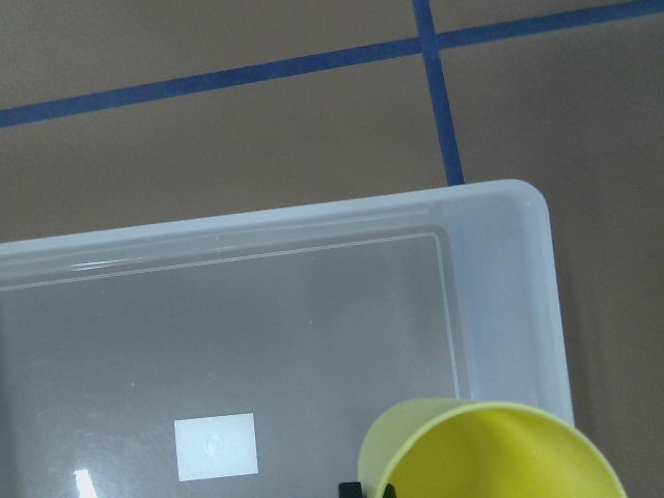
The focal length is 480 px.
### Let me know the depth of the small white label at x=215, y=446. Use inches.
11.0 in

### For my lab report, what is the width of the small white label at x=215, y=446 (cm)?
4.5 cm

